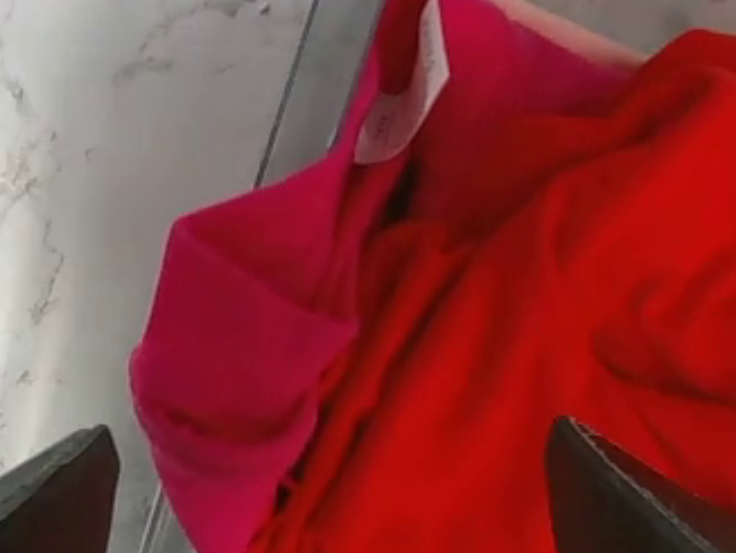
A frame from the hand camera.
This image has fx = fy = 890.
Question: How far is pixel (16, 542) from where the picture was taken? Roughly is fine.
Answer: Approximately 0.10 metres

Question: How far is pixel (387, 16) from where the picture was taken? Roughly is fine.
Answer: Approximately 0.20 metres

Question: Need depth of pixel (396, 369) from the camera. Roughly is fine.
Answer: Approximately 0.20 metres

Question: Compute the norm of the vector from pixel (179, 161) to pixel (396, 369). Roughly is fine.
Answer: Approximately 0.09 metres

